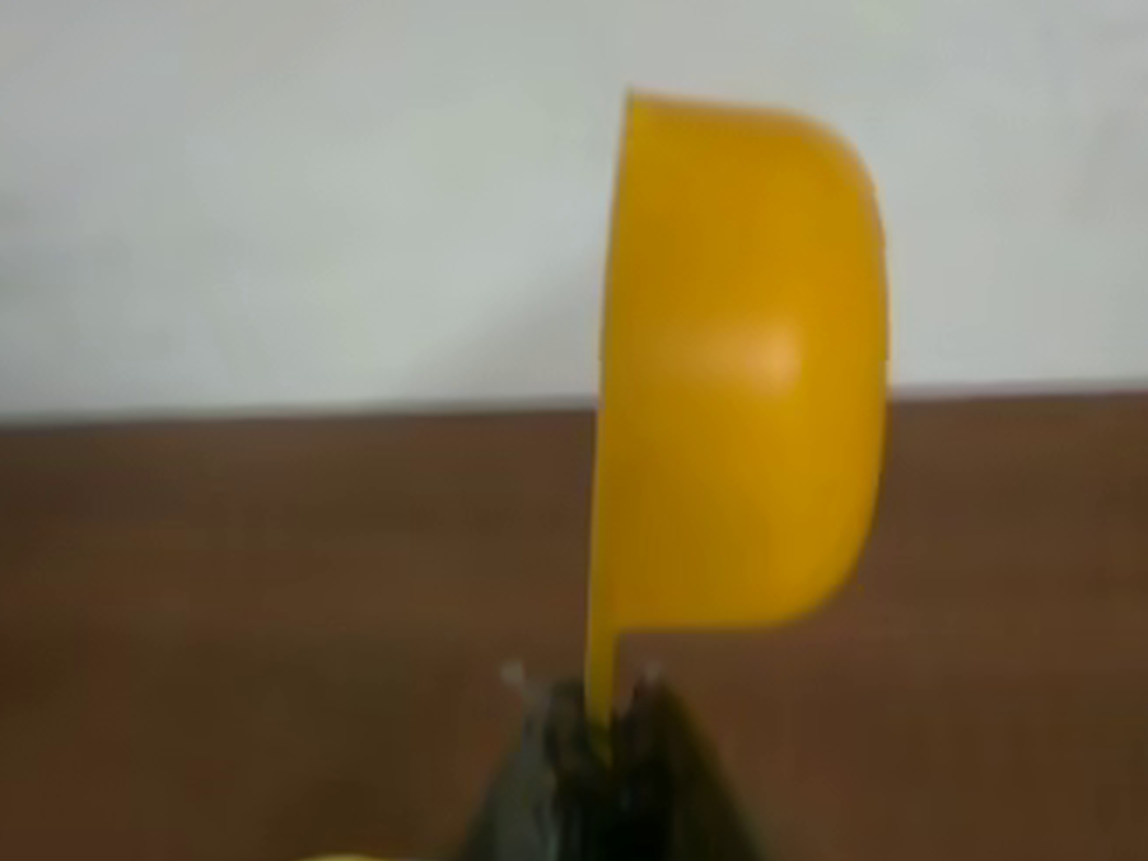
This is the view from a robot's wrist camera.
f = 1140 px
Q1. Please work out how wide the small yellow scoop at (747, 330) is. [cm]
A1. 2.6 cm

Q2. how long is the small yellow scoop at (747, 330) actually, not in the image
[cm]
A2. 4.9 cm

Q3. How far off is the small yellow scoop at (747, 330) from whoever took this picture? [cm]
A3. 10.1 cm

